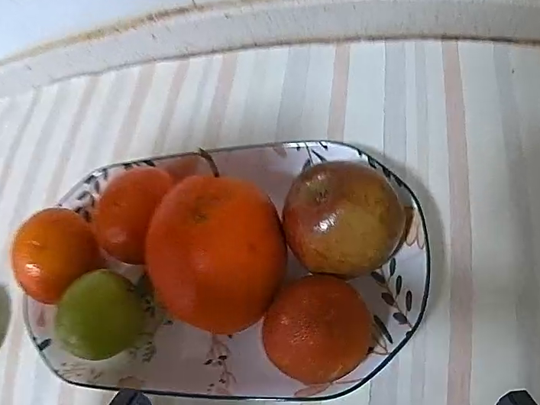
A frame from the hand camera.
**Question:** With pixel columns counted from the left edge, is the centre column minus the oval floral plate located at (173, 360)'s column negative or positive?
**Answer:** positive

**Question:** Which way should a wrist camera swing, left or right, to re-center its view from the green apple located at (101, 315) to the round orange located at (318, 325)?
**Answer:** right

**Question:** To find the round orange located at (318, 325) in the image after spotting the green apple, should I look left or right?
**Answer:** right

